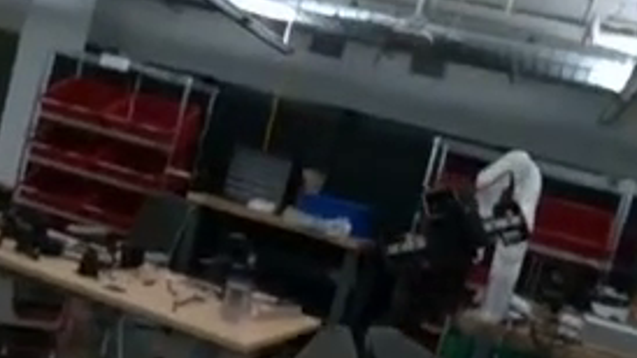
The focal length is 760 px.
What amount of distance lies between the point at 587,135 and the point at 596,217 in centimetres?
59.4

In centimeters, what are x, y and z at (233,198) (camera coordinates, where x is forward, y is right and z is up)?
(502.3, -56.8, -13.8)

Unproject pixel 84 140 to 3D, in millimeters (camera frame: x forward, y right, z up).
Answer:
(5187, -1611, 259)

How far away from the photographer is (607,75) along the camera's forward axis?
4836 mm

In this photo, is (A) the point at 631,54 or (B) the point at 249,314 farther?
(A) the point at 631,54

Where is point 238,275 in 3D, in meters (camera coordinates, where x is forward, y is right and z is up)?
(2.704, -0.291, -0.351)

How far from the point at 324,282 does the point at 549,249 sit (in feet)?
4.625

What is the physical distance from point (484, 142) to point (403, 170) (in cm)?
55.7

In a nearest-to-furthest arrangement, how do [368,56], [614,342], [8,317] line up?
1. [614,342]
2. [8,317]
3. [368,56]

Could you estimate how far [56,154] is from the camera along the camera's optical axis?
17.020ft

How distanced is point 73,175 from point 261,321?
9.728 feet

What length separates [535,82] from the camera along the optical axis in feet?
16.365

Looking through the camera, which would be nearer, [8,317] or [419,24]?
[8,317]

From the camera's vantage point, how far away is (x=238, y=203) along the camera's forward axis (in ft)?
16.150

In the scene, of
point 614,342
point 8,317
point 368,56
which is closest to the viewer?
point 614,342

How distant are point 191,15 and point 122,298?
3288 millimetres

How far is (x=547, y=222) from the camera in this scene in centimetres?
463.5

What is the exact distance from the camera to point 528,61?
192.06 inches

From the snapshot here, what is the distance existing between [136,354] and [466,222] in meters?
3.661

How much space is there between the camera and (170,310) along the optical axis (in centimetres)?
250.2

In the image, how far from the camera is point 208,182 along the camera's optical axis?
5146 mm

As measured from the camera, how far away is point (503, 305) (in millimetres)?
2798

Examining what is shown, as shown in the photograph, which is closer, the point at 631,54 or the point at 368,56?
the point at 631,54
